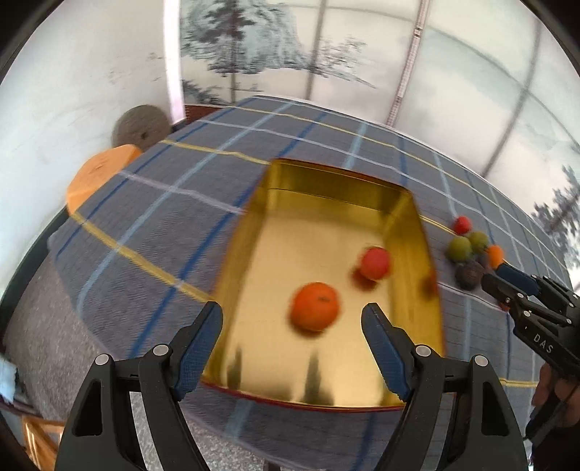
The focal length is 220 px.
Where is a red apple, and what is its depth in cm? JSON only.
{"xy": [375, 262], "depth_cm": 19.7}
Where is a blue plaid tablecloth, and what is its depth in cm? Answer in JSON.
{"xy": [152, 217], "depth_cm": 23.4}
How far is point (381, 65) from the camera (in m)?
0.627
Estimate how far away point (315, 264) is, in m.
0.220
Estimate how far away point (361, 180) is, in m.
0.248
